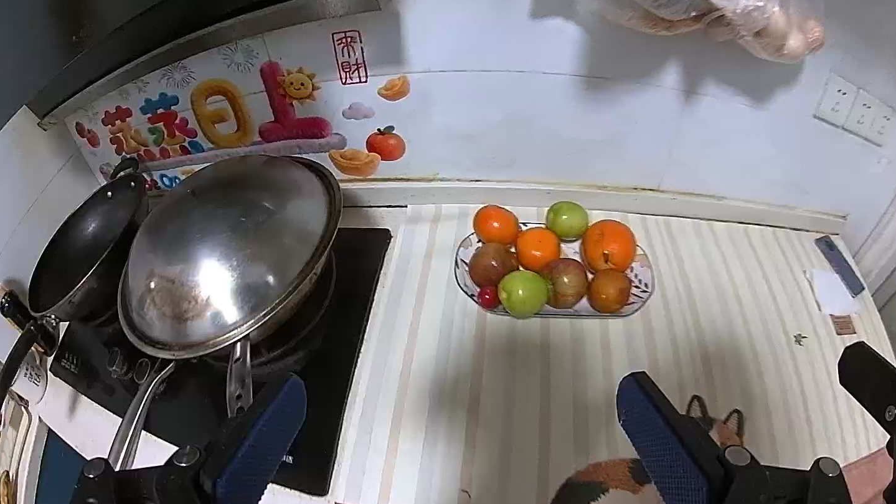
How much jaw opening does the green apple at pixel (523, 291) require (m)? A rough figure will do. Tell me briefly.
For the green apple at pixel (523, 291), the width is 0.06 m.
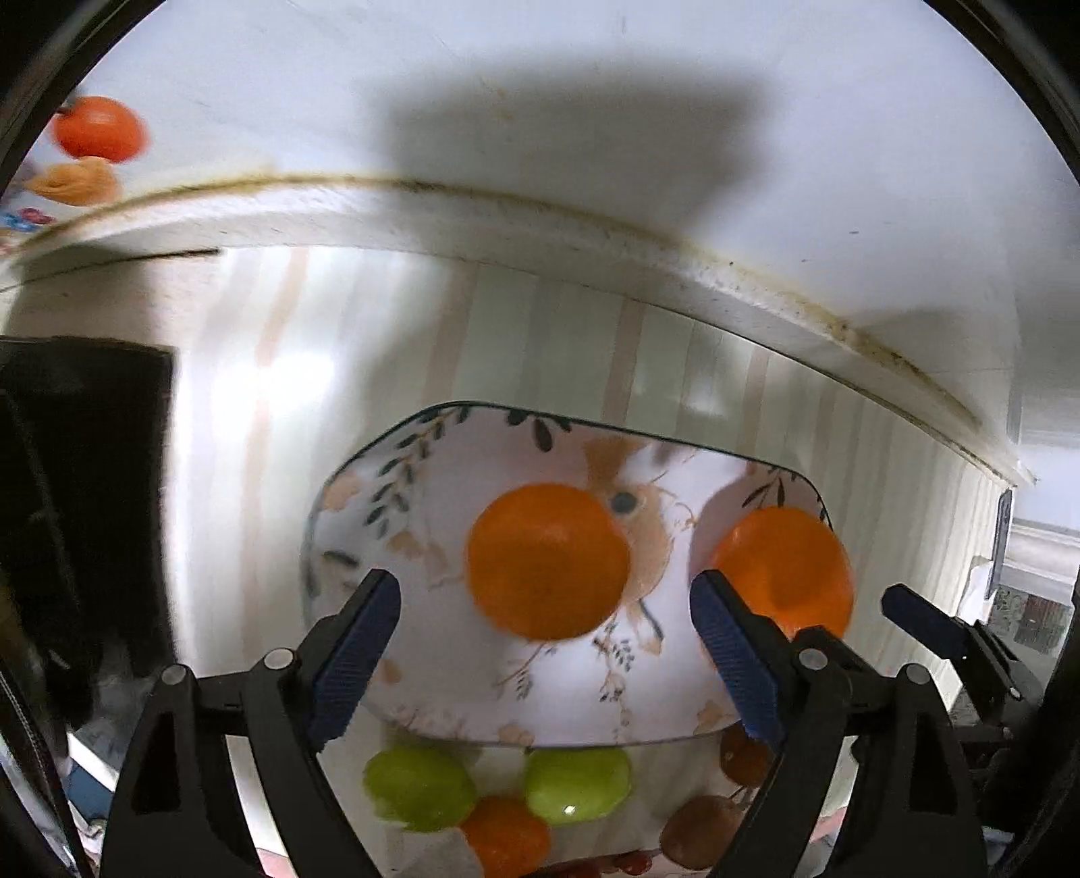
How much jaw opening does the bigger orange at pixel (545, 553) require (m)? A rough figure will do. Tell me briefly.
For the bigger orange at pixel (545, 553), the width is 0.06 m.
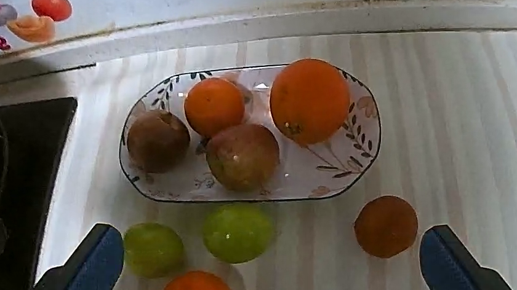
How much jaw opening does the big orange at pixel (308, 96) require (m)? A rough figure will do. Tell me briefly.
For the big orange at pixel (308, 96), the width is 0.08 m.
